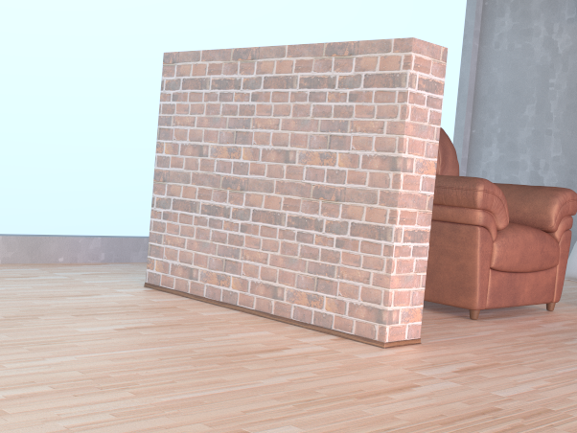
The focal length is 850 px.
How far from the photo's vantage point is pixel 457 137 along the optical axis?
6.96 m

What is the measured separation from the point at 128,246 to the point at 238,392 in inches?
108

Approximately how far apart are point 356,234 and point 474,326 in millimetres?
859

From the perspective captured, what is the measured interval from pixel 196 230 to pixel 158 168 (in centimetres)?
40

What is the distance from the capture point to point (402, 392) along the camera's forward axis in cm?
228

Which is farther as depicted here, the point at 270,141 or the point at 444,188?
the point at 444,188

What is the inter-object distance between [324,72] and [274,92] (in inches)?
10.6

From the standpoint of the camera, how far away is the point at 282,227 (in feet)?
10.7

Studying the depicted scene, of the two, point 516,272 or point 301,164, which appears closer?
point 301,164

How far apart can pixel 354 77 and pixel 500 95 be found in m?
4.06

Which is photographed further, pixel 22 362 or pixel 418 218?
pixel 418 218

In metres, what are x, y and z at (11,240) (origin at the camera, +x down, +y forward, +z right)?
(0.12, 4.31, -1.37)

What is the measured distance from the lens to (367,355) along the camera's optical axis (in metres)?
2.73

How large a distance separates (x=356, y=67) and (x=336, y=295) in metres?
0.82

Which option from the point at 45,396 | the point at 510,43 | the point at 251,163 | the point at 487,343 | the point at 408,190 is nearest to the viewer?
the point at 45,396

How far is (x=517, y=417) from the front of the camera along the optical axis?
83.2 inches

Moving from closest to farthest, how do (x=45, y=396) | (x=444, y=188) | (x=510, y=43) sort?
(x=45, y=396), (x=444, y=188), (x=510, y=43)

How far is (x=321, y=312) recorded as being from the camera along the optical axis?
3101 mm

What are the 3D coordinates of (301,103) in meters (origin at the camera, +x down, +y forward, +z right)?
(-0.42, 3.21, 0.05)

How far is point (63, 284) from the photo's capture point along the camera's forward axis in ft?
12.4

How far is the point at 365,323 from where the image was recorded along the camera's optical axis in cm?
295

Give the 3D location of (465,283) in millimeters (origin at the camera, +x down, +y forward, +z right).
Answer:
(291, 3674, 773)

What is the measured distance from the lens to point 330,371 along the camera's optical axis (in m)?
2.47
